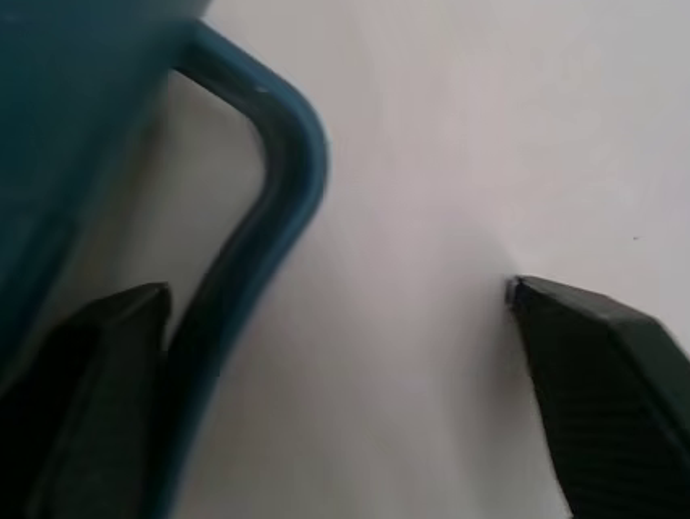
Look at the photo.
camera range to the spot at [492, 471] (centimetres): 10
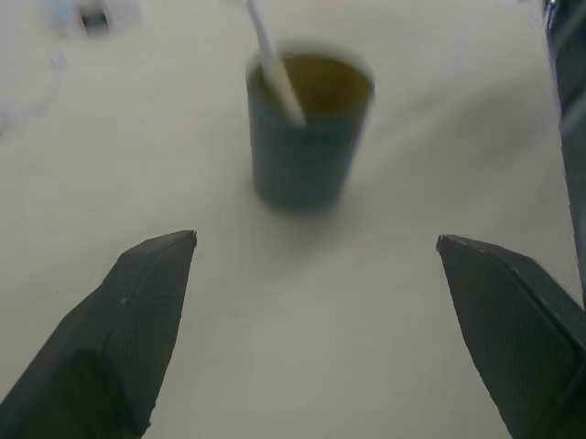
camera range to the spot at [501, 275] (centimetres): 7
